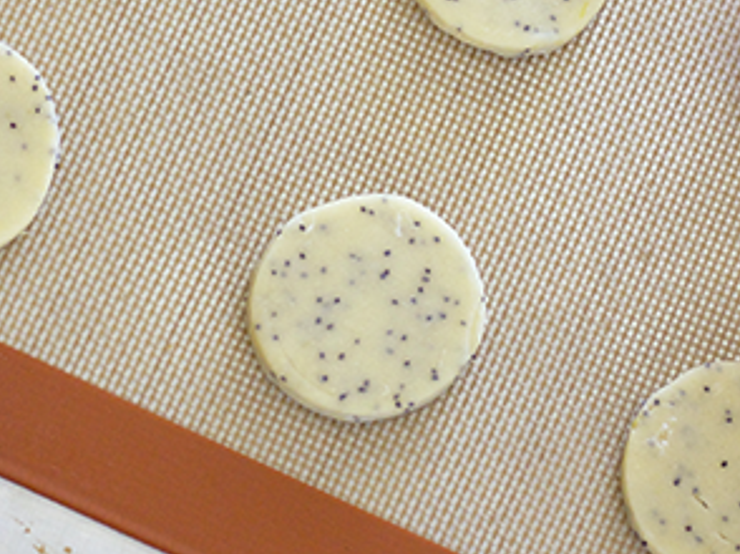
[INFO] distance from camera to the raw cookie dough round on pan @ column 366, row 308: 55.2 cm
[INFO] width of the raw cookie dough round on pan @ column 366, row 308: 5.6 cm
